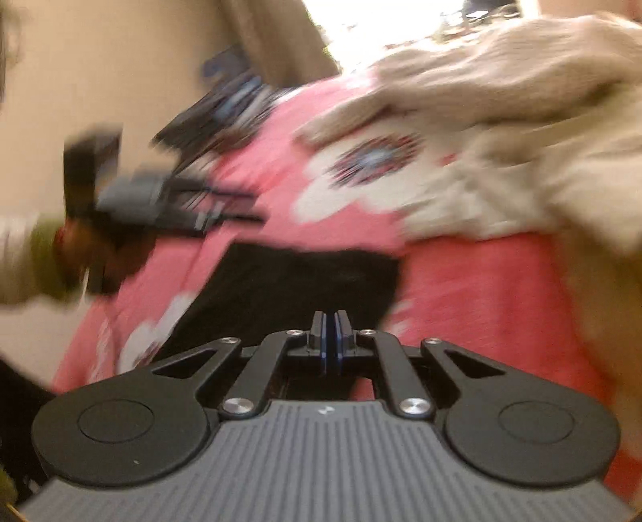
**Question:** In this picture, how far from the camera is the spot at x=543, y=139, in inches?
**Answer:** 7.7 in.

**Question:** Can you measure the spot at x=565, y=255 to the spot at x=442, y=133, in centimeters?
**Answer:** 24.9 cm.

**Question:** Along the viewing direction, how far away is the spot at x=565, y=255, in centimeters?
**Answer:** 17.2 cm.

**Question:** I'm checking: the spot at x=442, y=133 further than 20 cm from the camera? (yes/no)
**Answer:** Yes.

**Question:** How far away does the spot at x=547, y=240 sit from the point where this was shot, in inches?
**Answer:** 7.8 in.

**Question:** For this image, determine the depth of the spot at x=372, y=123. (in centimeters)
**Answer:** 45.8 cm.

